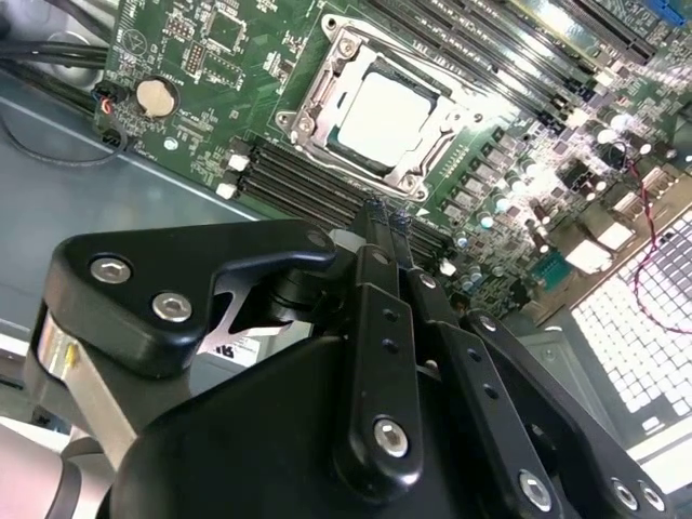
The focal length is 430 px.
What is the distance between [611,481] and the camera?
0.08m

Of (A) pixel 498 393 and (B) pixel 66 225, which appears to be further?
(B) pixel 66 225

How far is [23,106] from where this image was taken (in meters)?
0.24

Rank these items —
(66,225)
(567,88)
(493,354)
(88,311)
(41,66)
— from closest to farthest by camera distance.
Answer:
(88,311) → (493,354) → (66,225) → (567,88) → (41,66)

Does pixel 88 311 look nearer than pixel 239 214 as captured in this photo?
Yes

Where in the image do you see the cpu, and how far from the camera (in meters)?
(381, 114), 0.231 meters

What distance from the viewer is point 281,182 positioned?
26.3cm

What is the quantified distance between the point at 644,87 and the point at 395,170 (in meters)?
0.14

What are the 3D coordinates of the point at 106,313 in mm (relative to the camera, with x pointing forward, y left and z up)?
(67, 37, -9)

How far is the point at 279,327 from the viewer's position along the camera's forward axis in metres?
0.11

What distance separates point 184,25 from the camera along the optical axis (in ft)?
0.71

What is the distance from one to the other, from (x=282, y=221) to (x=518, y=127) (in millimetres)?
183

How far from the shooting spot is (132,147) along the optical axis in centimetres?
25.4

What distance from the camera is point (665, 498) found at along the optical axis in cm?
8.0

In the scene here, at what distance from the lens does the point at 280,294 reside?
10.8 cm

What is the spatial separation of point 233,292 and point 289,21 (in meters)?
0.17

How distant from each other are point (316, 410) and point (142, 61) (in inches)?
8.96

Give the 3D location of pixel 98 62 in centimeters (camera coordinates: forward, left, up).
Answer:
(23.6, 13.6, 10.9)
